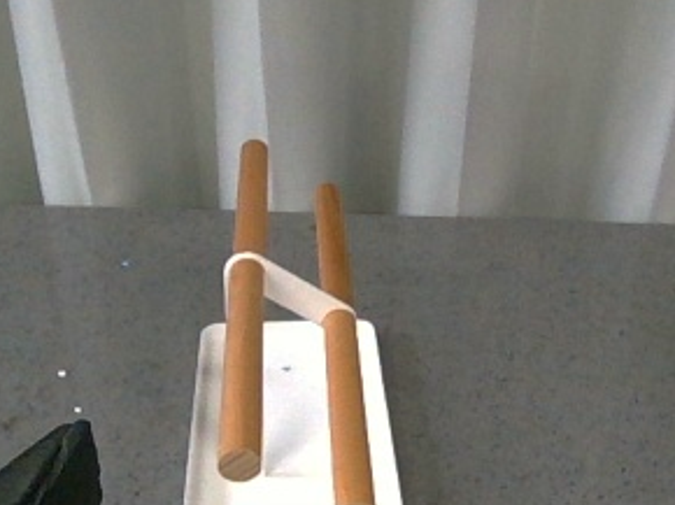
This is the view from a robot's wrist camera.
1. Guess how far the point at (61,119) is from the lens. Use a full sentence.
Measured from the camera, the point at (61,119) is 68.8cm away.
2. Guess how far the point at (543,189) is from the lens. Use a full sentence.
Measured from the camera, the point at (543,189) is 74.4cm away.
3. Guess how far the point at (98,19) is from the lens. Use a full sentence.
Measured from the camera, the point at (98,19) is 66.0cm away.
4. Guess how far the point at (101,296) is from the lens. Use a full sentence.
Measured from the camera, the point at (101,296) is 62.4cm away.
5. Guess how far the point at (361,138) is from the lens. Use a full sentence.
Measured from the camera, the point at (361,138) is 72.9cm away.
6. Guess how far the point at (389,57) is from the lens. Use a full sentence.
Measured from the camera, the point at (389,57) is 69.1cm away.
